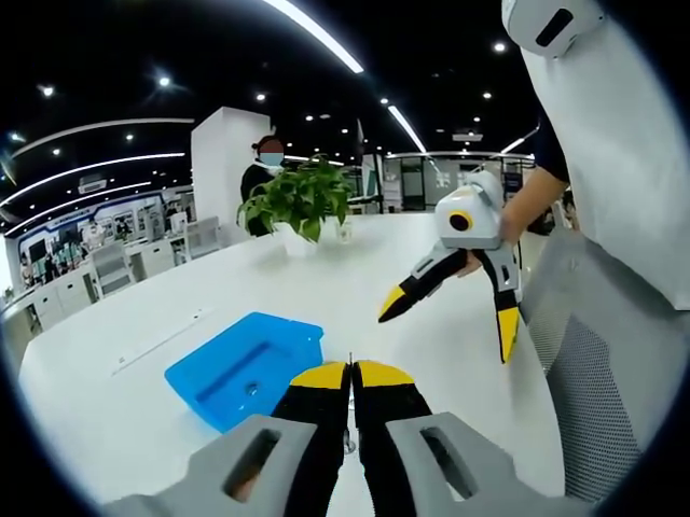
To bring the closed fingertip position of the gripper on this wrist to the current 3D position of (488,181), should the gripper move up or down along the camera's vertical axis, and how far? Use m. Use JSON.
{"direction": "up", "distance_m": 0.142}

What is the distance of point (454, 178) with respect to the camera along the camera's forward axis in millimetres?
5140

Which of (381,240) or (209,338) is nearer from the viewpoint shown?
(209,338)

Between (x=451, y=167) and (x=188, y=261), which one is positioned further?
(x=451, y=167)

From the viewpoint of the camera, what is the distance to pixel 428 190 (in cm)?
541.9

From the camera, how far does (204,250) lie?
221.8 centimetres

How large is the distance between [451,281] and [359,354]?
0.29 metres

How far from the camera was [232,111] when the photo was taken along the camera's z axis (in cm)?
252.7

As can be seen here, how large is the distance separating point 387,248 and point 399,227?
1.346ft

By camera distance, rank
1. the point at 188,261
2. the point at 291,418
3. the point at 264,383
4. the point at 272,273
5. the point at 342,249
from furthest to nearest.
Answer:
the point at 188,261 > the point at 342,249 > the point at 272,273 > the point at 264,383 > the point at 291,418

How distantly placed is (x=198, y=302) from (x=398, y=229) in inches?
36.46

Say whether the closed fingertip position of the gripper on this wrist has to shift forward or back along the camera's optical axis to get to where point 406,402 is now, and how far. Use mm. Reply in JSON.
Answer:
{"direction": "back", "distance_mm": 48}

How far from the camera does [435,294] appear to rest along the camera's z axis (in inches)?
16.31

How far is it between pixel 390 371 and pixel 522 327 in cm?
30.4

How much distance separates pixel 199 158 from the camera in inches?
109.33

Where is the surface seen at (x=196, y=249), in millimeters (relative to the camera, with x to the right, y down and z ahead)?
(-1728, -109, 2158)

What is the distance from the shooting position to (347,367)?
10.8 centimetres

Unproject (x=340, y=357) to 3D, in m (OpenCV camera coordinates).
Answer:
(-0.012, 0.127, 0.275)

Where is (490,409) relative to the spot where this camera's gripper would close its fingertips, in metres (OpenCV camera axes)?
(0.135, 0.090, 0.039)

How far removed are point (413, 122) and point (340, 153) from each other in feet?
6.46

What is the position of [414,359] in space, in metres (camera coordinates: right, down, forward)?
(0.081, 0.125, 0.256)

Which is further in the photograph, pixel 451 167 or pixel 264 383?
pixel 451 167

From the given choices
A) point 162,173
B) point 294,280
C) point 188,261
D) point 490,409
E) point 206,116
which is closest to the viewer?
point 490,409

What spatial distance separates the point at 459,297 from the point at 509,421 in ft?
0.90

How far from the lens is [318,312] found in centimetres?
39.3

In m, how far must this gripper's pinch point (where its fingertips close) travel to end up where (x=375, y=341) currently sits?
0.20

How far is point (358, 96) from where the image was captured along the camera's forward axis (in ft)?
10.60
